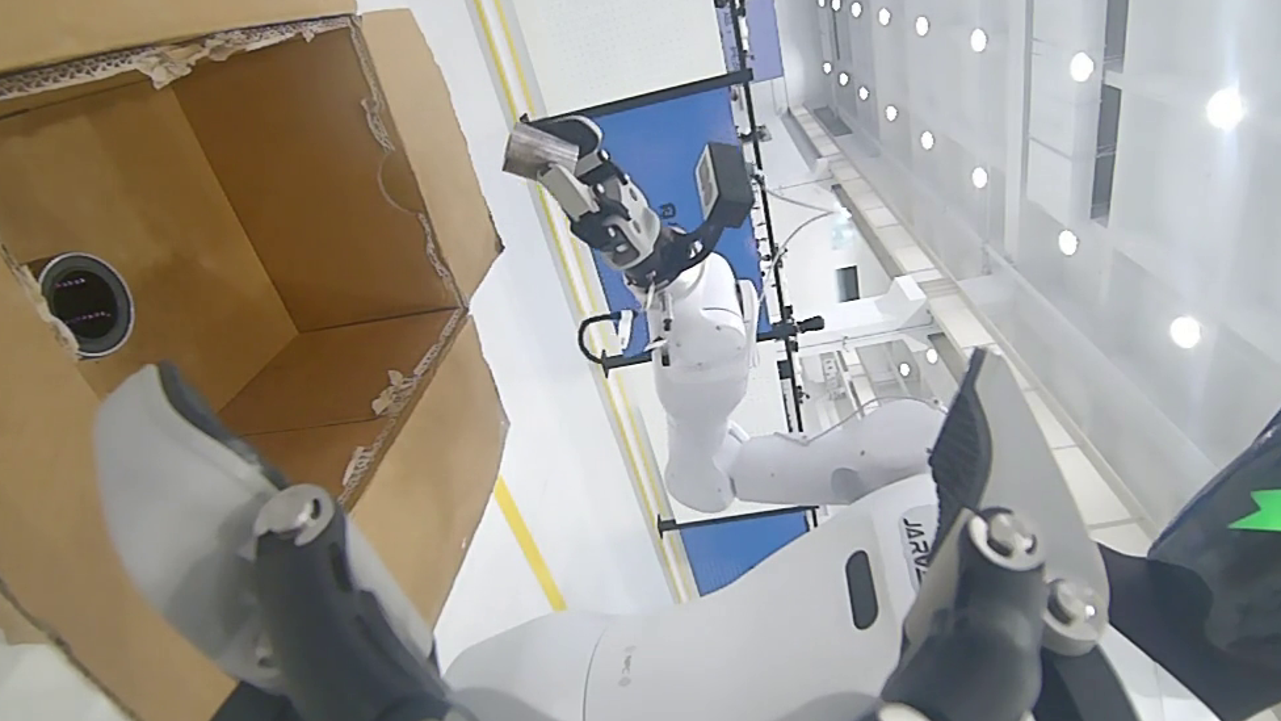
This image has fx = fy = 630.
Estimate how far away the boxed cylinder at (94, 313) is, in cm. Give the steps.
Actual size ~ 5.1 cm
Opposite edges: (67, 252), (112, 353)
Size in pixels = sqrt((112 - 67)**2 + (353 - 252)**2) = 111 px
Distance from the camera = focal length * actual size / size in pixels = 630 * 5.1 / 111 = 28.9 cm
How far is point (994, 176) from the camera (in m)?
6.592
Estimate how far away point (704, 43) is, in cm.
290.4
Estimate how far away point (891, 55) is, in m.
7.709
